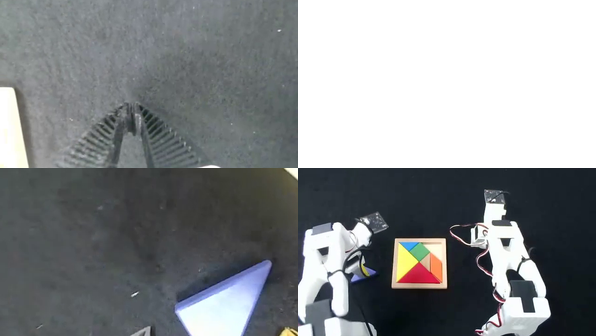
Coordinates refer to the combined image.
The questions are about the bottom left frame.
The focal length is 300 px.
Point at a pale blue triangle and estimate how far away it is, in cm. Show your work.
Position in the image: (225, 316)
Opposite edges: (187, 298), (247, 323)
Span in the image = √((247 − 187)² + (323 − 298)²) = 65 px
Actual span ≈ 3.1 cm
Depth = focal length × actual span ÷ span in the image = 300 × 3.1 ÷ 65 = 14.3 cm
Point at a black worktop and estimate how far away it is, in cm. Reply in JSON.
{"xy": [65, 235], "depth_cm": 14.7}
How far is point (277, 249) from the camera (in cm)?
13.7
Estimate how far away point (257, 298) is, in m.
0.14
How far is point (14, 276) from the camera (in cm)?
15.8
